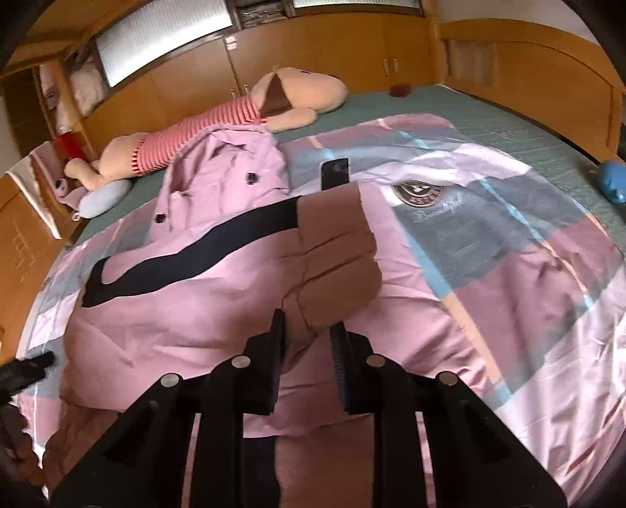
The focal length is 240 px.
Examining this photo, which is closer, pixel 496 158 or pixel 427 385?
pixel 427 385

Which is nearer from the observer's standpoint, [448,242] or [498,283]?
[498,283]

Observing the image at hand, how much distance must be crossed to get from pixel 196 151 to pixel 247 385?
531 millimetres

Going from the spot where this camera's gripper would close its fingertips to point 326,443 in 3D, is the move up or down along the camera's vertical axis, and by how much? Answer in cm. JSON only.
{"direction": "down", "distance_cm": 8.9}

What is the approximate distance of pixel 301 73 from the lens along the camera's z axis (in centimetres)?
68.0

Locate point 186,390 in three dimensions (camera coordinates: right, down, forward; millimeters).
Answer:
(-40, 44, 62)

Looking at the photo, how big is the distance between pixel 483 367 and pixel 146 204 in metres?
0.80

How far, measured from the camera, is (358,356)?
81mm

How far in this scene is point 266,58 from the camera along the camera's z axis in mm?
813

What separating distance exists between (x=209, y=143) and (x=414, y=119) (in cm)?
55.2

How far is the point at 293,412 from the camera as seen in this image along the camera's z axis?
0.13 meters

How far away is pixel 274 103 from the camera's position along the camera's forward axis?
2.231 ft

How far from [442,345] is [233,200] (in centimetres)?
31.3

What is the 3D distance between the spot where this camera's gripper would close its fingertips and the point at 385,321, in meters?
0.07

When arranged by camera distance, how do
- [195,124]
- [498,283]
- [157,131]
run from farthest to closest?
[157,131] → [195,124] → [498,283]

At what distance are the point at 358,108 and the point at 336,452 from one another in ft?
3.13

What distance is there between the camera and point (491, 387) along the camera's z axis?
0.13 m

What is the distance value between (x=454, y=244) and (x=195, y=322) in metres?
0.27

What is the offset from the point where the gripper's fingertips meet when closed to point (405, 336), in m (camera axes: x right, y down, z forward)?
(0.068, 0.022, 0.029)

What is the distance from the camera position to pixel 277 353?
0.08 m

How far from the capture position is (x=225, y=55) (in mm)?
756

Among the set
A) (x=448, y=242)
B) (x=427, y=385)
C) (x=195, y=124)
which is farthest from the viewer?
(x=195, y=124)

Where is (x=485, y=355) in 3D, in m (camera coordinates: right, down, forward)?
(0.152, 0.086, 0.154)

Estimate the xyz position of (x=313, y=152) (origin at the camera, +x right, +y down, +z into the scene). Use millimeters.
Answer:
(9, -229, 503)

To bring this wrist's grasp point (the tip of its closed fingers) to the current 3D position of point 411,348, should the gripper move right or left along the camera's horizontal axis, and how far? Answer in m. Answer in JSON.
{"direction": "right", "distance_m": 0.071}

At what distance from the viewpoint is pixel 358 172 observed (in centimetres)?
40.4
